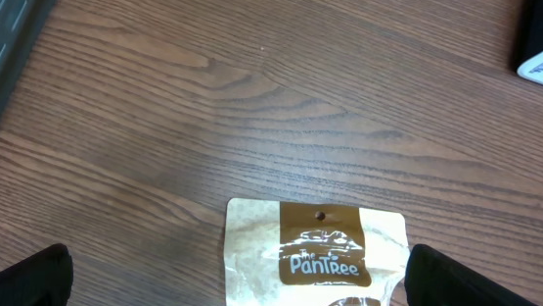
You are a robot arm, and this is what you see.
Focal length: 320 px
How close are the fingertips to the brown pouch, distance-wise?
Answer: approx. 17.1 cm
